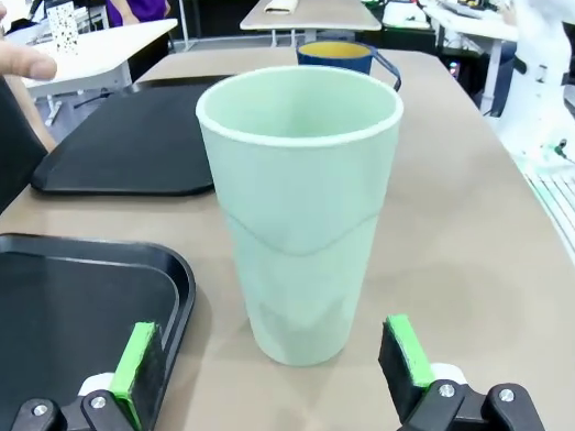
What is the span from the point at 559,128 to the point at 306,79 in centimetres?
69.7

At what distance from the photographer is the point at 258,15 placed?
174.8 centimetres

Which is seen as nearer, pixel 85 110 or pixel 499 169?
pixel 499 169

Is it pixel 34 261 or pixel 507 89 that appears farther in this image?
pixel 507 89

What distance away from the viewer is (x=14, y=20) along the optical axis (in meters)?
2.83

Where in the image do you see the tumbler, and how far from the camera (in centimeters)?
(300, 213), 15.1 centimeters

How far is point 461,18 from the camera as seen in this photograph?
172.1 centimetres

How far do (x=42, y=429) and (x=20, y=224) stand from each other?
364 millimetres

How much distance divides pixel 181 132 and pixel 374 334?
358 millimetres

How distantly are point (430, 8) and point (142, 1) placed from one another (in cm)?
154.2

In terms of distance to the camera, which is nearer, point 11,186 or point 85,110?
point 11,186

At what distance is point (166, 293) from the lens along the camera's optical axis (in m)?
0.28

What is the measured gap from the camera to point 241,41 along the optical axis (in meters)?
3.98

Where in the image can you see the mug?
[343,55]

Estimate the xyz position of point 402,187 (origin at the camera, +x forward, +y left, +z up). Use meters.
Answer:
(0.383, -0.114, 0.028)

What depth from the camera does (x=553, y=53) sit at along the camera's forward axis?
1.881ft

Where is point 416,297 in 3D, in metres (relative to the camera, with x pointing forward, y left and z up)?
(0.272, -0.093, -0.058)

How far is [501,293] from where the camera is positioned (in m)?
0.27

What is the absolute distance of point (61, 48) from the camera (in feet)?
3.07
